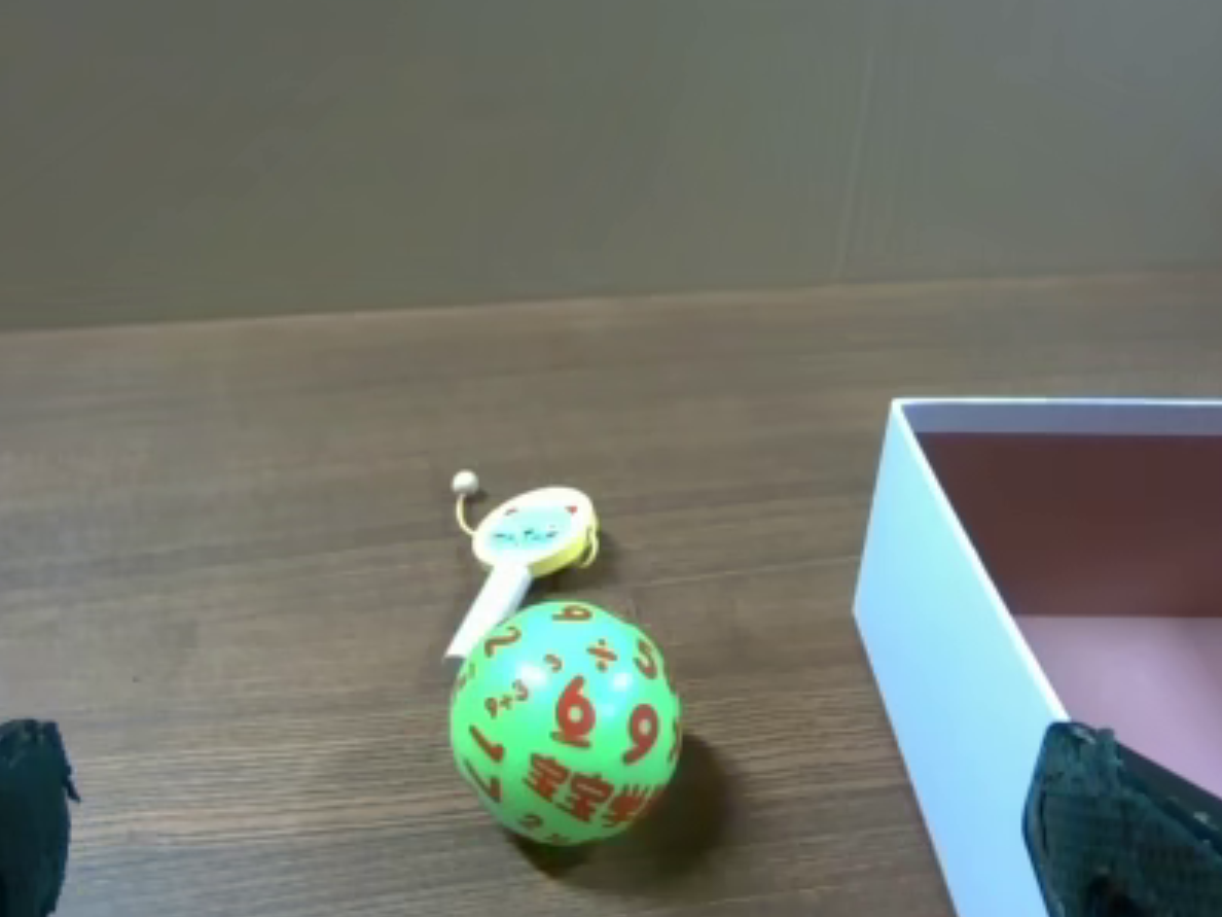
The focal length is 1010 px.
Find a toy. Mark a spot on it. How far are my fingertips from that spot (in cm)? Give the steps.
Where the fingertips would meet: pixel (545, 771), depth ≈ 9.5 cm
Toy: pixel (563, 702), depth ≈ 25.7 cm
Ahead = object depth − fingertip depth = 25.7 − 9.5 = 16.2 cm
Right of the fingertips ≈ 0.3 cm
Down from the fingertips ≈ 3.9 cm
Straight-line distance = √(ahead² + right² + down²) = √(16.2² + 0.3² + 3.9²) = 16.7 cm
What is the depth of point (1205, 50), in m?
0.61
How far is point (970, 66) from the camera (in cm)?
59.4
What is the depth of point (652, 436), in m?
0.49
